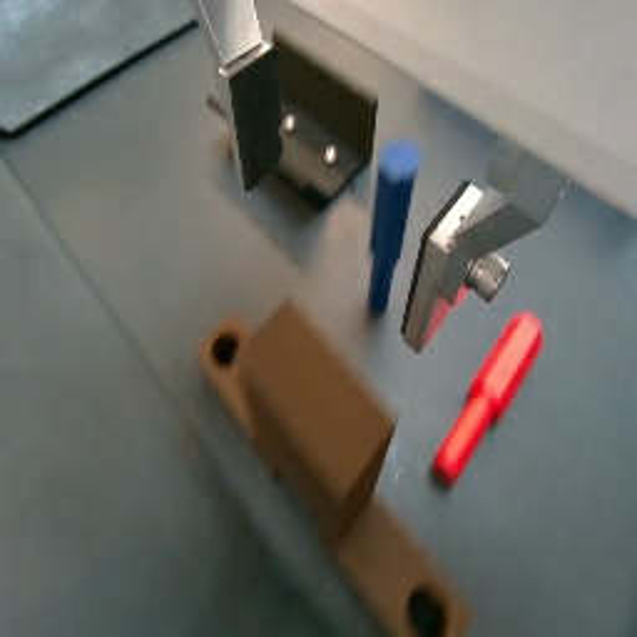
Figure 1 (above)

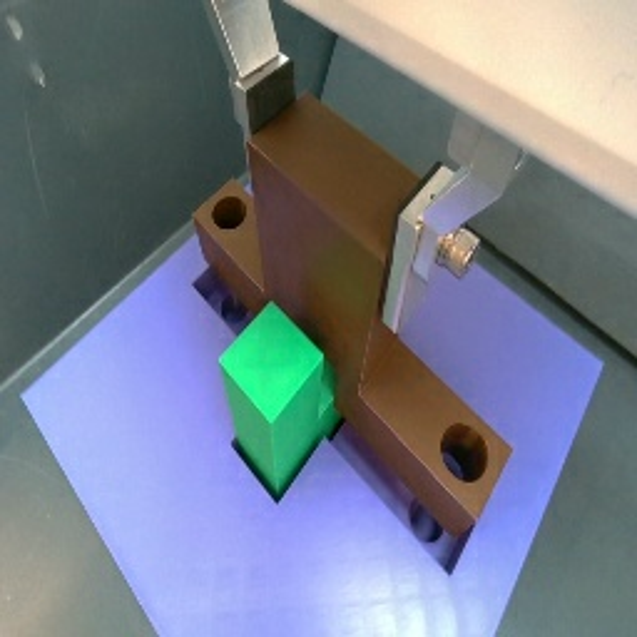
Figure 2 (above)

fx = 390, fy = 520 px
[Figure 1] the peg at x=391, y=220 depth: 217 mm.
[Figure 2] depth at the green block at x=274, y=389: 143 mm.
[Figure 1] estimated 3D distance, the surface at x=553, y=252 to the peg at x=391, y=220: 170 mm.
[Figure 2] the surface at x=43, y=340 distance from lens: 274 mm.
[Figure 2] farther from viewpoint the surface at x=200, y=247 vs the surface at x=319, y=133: The surface at x=200, y=247.
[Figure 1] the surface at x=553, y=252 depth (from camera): 304 mm.
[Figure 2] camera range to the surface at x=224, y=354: 149 mm.
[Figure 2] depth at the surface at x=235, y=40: 128 mm.
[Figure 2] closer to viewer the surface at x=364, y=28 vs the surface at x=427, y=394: The surface at x=364, y=28.
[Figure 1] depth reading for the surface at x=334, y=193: 325 mm.
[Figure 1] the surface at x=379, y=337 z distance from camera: 274 mm.
